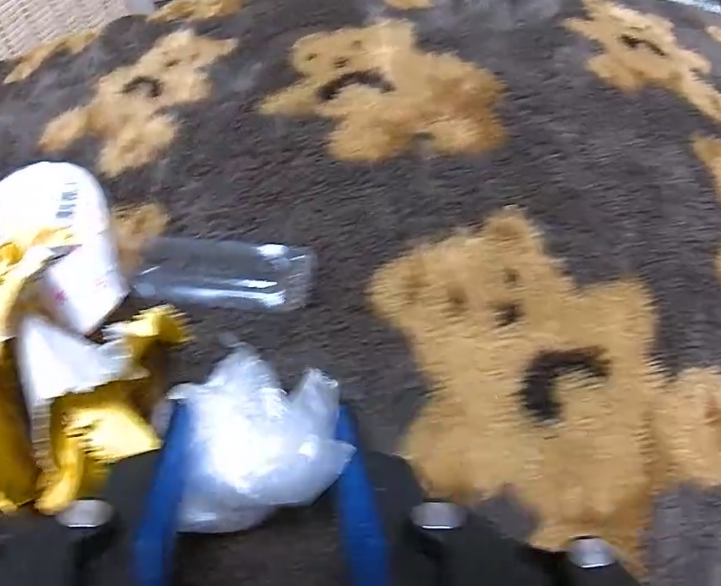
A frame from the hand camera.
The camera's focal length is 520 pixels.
At what distance from the camera does point (427, 315) appear? Roughly is fine. 15 cm
Find the depth of point (199, 312). Roughly is fine. 16 cm
How far is point (605, 2) located from point (8, 564)? Roughly is fine. 40 cm
How much farther from the viewer is point (257, 347) than point (69, 579)? Roughly is fine. 9 cm
Is the camera closer to point (8, 564) than to point (605, 2)? Yes or no? Yes
How far is point (310, 38) from me, looking through this camera? Roughly is fine. 26 cm
distance point (199, 312) and point (69, 579)
Roughly is fine. 11 cm
